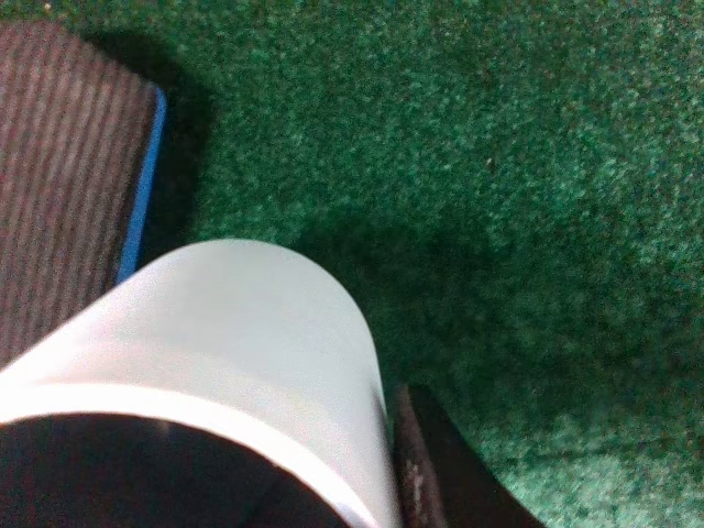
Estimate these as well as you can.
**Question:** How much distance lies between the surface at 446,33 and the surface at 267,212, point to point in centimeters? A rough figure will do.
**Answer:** 7 cm.

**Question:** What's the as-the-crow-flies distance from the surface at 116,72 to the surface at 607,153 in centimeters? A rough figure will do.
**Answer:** 14 cm.

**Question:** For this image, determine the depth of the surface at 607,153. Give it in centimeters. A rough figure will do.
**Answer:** 20 cm.

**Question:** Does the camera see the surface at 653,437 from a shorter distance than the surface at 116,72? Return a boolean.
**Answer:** False

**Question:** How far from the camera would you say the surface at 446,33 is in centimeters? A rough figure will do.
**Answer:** 19 cm.

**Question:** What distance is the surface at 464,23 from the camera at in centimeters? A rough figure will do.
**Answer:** 19 cm.

